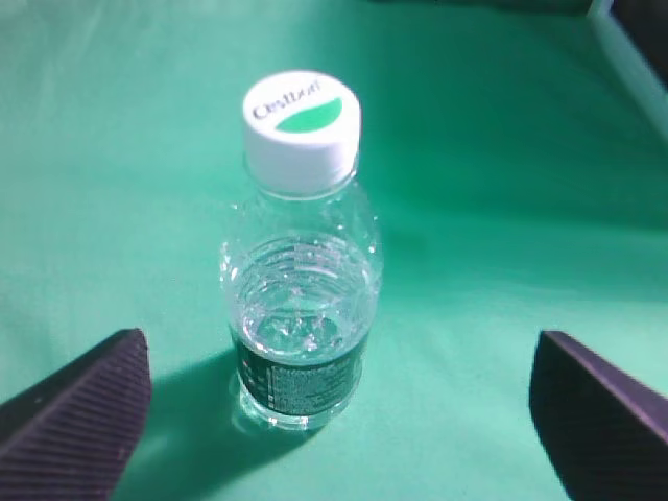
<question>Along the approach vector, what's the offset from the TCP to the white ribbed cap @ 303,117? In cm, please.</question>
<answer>3.1</answer>
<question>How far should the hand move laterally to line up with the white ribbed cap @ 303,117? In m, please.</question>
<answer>left by 0.010</answer>
